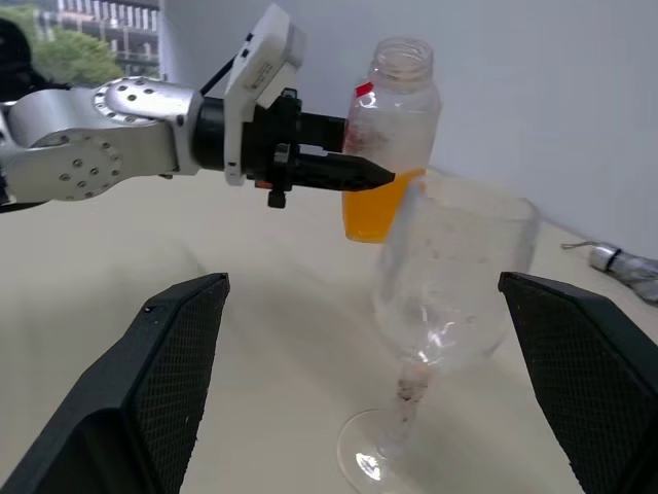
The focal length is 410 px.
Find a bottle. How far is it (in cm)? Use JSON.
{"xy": [396, 105], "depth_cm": 26.4}
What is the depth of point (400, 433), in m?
0.265
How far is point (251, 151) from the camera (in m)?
0.265
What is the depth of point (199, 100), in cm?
27.2
